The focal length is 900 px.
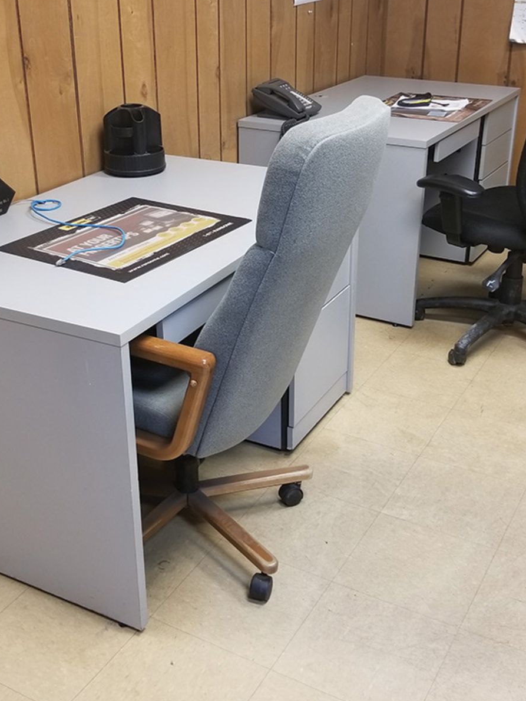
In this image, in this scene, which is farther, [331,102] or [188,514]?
[331,102]

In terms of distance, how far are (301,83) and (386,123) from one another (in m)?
1.85

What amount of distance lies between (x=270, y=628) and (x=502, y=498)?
2.39ft

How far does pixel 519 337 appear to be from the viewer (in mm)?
3028

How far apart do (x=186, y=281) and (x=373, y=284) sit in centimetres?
148

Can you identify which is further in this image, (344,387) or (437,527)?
(344,387)

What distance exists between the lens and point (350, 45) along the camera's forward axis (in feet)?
12.3

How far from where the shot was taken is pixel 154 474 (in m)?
2.32

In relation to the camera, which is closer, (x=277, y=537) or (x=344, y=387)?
(x=277, y=537)

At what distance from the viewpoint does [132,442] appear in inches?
64.7

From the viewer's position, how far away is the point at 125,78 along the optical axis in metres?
2.50

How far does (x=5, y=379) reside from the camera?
5.60ft

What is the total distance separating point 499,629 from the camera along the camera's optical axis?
6.09 feet

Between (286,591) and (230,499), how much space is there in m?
0.35

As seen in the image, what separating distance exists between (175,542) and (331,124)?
105 cm

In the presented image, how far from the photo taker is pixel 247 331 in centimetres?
163

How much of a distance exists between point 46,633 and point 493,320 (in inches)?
69.9

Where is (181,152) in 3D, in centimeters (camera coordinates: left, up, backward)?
(26, 63, -283)

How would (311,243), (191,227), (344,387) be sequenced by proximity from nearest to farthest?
1. (311,243)
2. (191,227)
3. (344,387)

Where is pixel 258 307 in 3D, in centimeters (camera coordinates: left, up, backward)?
(1, 8, -160)

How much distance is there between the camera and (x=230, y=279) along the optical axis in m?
1.88

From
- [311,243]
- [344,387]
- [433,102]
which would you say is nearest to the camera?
[311,243]

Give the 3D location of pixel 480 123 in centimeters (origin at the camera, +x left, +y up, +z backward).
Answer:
(-81, 85, -336)
